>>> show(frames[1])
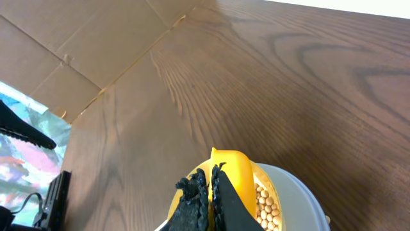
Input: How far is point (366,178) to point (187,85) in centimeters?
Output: 39.3 cm.
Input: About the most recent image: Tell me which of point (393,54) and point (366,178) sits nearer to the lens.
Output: Point (366,178).
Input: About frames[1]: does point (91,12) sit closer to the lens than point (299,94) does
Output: No.
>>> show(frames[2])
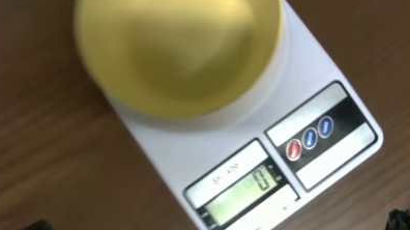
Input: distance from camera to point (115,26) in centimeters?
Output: 22.2 cm.
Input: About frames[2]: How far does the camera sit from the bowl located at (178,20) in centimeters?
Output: 23.5 cm.
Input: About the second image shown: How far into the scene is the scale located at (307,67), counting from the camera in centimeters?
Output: 24.6 cm.
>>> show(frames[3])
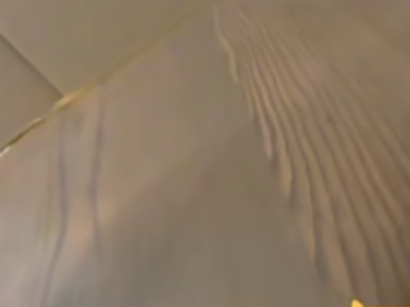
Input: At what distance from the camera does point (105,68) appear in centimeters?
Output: 92.2 cm.
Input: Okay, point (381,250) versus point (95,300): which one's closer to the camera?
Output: Point (381,250).
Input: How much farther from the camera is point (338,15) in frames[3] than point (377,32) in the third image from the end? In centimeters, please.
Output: 31.6 cm.
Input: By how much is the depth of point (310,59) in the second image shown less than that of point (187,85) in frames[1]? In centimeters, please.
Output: 26.8 cm.
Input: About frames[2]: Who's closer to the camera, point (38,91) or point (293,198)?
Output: Point (293,198).
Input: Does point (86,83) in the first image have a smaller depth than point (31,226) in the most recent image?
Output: No.
